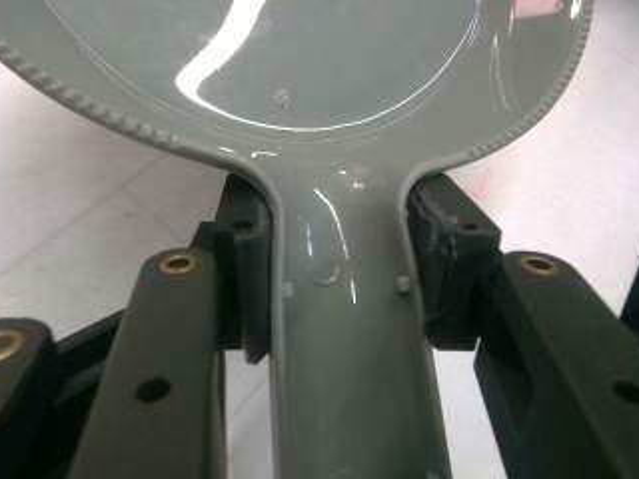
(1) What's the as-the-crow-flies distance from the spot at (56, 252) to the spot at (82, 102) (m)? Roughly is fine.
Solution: Approximately 0.10 m
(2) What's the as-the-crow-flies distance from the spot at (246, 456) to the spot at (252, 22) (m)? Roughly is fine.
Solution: Approximately 0.13 m
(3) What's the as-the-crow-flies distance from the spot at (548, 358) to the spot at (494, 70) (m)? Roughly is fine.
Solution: Approximately 0.10 m
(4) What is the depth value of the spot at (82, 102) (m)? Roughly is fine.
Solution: Approximately 0.08 m
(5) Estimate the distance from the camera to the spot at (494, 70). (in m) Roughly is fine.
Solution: Approximately 0.13 m
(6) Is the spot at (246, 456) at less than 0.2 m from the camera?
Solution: Yes
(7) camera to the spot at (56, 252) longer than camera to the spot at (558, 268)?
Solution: Yes
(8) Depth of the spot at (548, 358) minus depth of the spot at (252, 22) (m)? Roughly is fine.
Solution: Approximately -0.06 m
